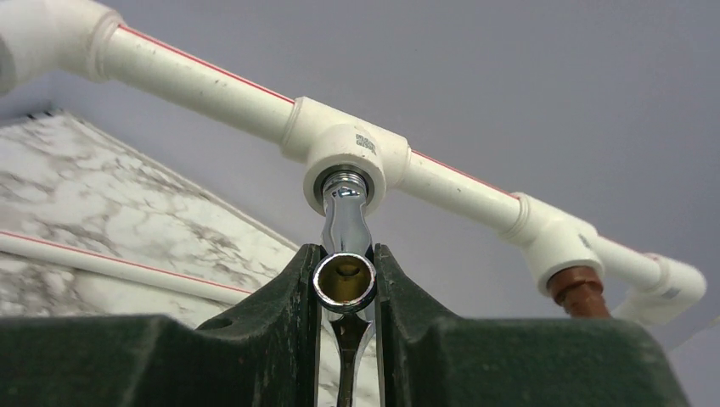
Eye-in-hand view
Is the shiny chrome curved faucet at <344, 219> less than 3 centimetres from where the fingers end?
Yes
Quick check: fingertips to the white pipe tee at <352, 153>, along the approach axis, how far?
About 3.8 centimetres
